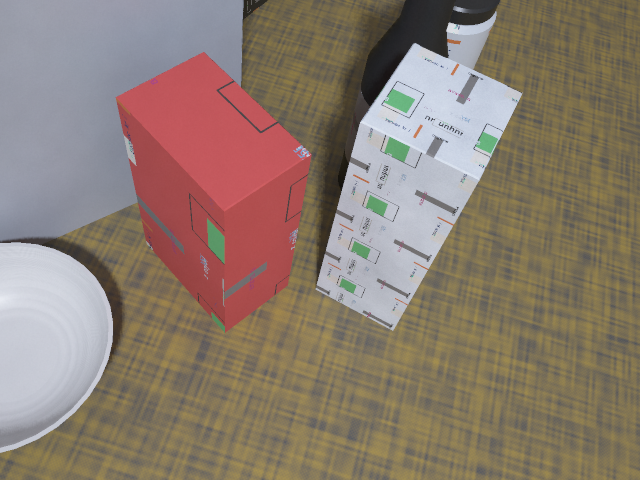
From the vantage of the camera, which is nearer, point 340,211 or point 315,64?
point 340,211

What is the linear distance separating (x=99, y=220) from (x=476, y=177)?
32.1 cm

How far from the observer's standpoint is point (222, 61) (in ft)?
1.51

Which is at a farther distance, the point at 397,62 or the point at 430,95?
the point at 397,62

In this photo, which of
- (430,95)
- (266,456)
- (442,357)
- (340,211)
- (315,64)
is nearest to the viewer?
(430,95)

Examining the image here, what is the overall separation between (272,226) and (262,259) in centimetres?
3.7

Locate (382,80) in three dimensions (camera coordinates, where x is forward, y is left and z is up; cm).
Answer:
(44.2, -4.3, 10.9)

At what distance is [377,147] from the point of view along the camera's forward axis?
351 mm

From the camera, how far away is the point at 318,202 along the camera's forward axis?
1.830 feet

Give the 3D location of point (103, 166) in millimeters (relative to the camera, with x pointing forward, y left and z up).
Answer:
(476, 159, 54)

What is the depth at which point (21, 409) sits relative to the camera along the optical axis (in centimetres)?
43.7

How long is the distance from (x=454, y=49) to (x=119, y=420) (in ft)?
1.21

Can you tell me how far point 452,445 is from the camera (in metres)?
0.47

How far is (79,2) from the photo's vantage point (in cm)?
35.7

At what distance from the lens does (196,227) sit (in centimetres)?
39.4

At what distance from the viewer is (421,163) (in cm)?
34.3

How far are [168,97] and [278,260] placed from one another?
13.9 cm
